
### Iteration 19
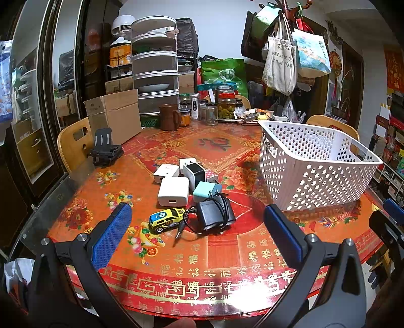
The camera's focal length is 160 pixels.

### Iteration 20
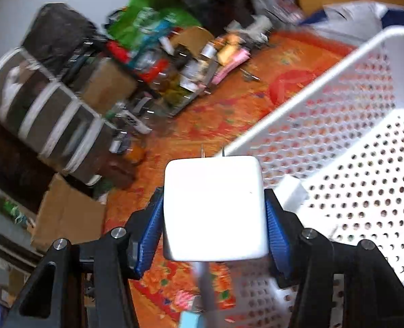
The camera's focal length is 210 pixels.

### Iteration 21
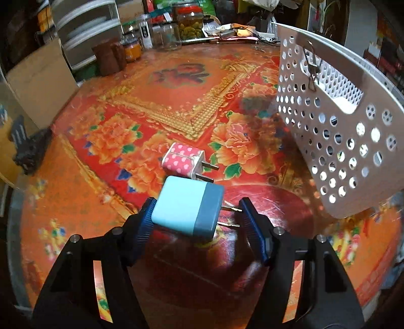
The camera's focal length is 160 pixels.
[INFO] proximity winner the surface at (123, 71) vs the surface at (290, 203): the surface at (290, 203)
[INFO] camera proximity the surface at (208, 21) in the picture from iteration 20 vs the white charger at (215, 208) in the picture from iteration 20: the white charger at (215, 208) in the picture from iteration 20
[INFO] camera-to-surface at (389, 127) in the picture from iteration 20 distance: 185mm
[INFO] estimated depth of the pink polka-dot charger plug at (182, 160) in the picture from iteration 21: 118mm
